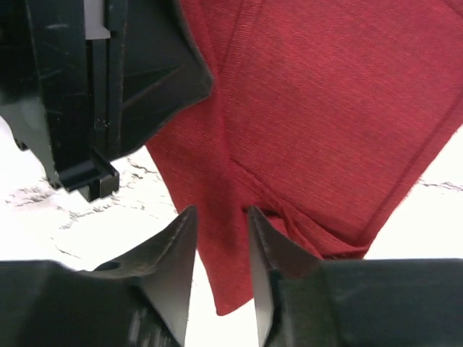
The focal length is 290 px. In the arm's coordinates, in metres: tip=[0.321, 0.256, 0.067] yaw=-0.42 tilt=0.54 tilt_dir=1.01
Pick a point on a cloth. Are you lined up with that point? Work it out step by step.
Cloth: pixel (335, 104)
Spot straight below the gripper: (219, 183)
Error right in the picture ≈ 0.079 m
Error up in the picture ≈ 0.049 m
Picture right, in the arm's axes = (cos(yaw), sin(yaw)) = (cos(-0.42), sin(-0.42)) = (0.913, -0.408)
Picture up, in the arm's axes = (-sin(yaw), cos(yaw)) = (0.408, 0.913)
Move = error right × picture right + error up × picture up = 0.079 × (0.913, -0.408) + 0.049 × (0.408, 0.913) = (0.092, 0.013) m
New position = tip + move = (0.321, 0.256) + (0.092, 0.013) = (0.413, 0.269) m
Length of the move = √(0.092² + 0.013²) = 0.093 m
Lined up (within 0.02 m)? 0.093 ≥ 0.02, so no
